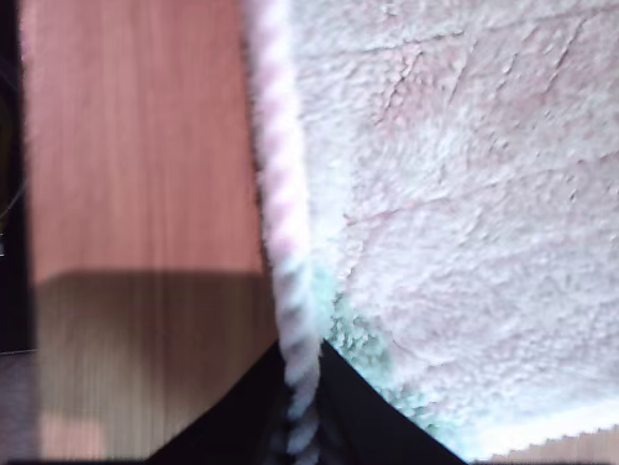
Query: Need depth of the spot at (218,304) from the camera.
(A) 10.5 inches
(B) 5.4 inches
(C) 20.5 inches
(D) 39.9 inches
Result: B
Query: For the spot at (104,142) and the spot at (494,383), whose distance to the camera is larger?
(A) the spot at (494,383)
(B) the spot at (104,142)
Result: A
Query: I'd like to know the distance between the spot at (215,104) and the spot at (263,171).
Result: 0.8 inches.
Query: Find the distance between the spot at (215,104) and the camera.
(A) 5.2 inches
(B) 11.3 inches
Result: A
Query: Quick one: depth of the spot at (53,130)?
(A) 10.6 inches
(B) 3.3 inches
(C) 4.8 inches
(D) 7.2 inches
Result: C
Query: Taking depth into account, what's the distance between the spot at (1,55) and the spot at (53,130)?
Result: 0.9 inches.
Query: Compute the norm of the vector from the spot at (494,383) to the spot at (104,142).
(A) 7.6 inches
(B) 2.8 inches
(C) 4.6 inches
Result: C
